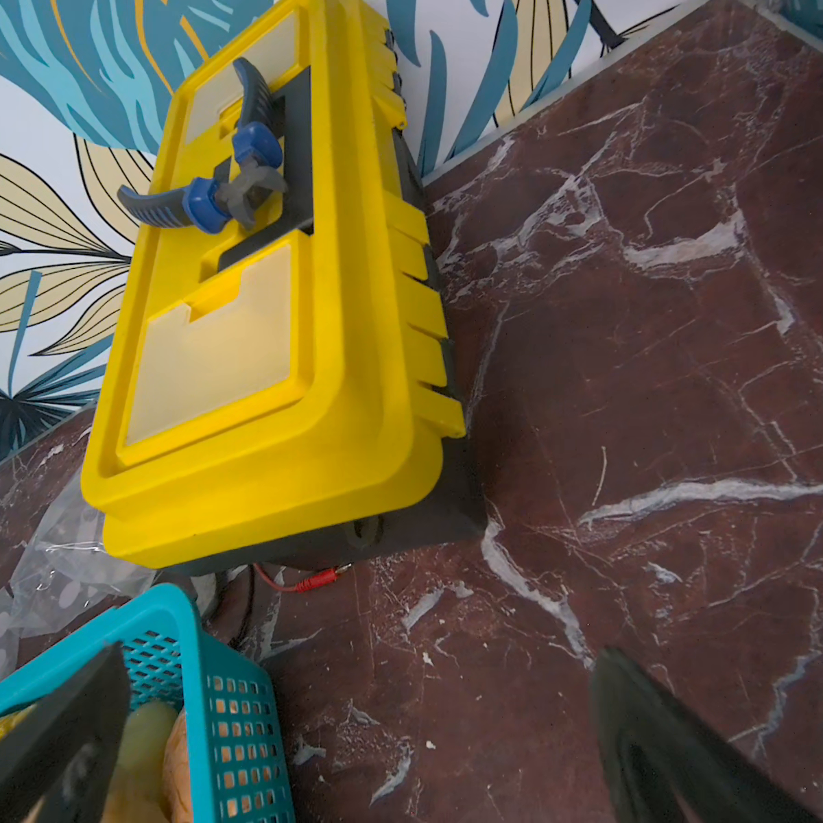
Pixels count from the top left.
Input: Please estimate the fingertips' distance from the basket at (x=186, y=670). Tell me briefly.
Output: The gap is 18.0 centimetres.
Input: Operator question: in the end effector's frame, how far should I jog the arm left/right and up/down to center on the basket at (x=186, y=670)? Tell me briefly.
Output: Move the gripper 8.7 centimetres left and 12.9 centimetres down.
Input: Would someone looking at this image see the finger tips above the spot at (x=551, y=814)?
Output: Yes.
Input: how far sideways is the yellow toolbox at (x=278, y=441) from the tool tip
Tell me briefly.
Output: 2.8 centimetres left, approximately.
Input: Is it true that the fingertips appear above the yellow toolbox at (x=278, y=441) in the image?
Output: No.
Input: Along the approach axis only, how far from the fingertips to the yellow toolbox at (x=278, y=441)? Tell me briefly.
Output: 7.6 centimetres ahead.
